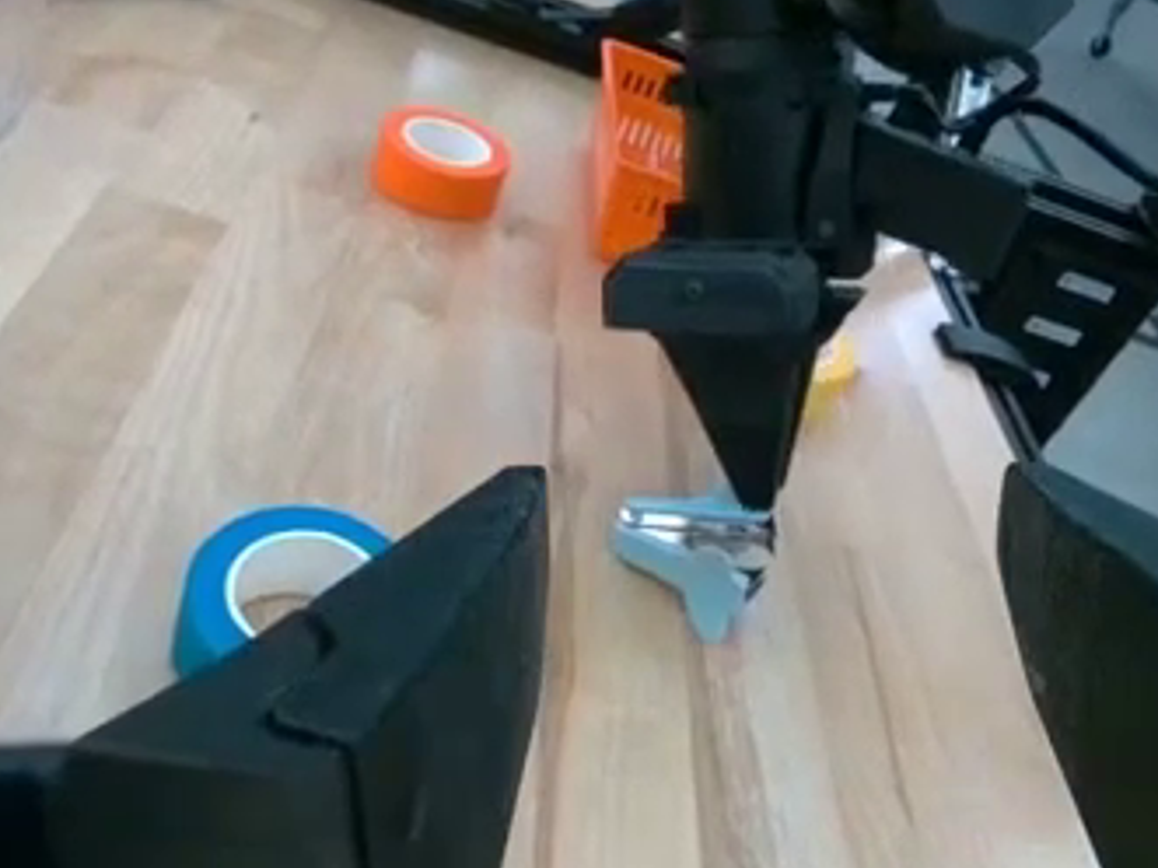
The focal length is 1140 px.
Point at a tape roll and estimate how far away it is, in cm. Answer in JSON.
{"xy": [288, 551], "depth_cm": 30.5}
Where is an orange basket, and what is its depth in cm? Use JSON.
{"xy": [613, 155], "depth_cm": 51.3}
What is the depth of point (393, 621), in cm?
7.3
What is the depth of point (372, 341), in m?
0.424
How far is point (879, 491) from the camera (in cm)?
47.3
